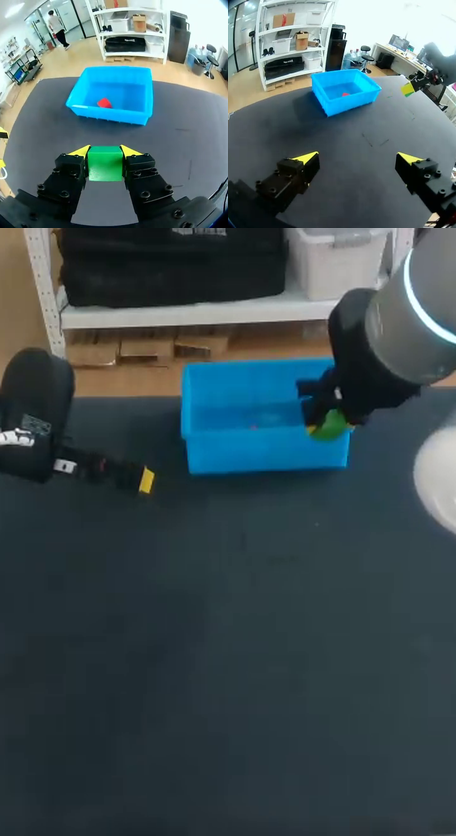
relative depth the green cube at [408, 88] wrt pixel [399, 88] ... -37.2 cm
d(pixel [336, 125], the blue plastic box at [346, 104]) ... 7.7 cm
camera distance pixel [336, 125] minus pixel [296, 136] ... 4.7 cm
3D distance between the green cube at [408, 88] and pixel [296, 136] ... 31.7 cm
